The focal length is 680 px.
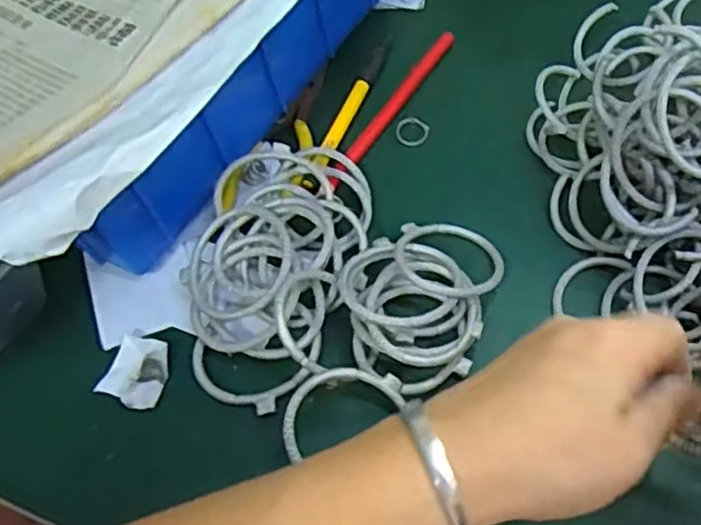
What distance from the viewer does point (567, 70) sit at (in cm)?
41.8

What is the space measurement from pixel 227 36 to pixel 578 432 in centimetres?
24.9

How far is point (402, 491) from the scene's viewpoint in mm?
216

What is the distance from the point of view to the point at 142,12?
0.355 m

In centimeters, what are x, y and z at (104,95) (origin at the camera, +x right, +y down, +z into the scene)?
(-11.0, -7.7, 33.4)

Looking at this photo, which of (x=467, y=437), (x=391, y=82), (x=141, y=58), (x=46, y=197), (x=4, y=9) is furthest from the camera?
(x=391, y=82)

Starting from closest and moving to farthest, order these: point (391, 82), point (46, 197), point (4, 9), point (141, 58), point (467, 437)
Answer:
point (467, 437), point (46, 197), point (141, 58), point (4, 9), point (391, 82)

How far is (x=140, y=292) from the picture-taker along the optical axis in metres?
0.400

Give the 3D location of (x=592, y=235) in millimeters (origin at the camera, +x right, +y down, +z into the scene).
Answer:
(142, -16, 378)

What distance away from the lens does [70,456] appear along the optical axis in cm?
36.3

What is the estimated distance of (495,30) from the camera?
1.533 feet

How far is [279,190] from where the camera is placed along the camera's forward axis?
0.402 metres

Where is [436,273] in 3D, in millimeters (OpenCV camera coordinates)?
(47, 6, 364)

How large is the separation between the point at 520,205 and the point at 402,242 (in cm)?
9.1

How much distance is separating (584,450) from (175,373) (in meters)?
0.226

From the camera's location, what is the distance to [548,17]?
0.472 meters

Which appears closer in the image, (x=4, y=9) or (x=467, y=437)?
(x=467, y=437)

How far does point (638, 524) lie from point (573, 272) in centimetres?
13.7

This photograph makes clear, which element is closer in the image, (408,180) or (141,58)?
(141,58)

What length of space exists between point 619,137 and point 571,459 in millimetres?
193

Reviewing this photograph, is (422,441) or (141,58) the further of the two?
(141,58)

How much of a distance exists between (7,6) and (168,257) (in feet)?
0.492

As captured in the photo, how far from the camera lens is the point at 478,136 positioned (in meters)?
0.434
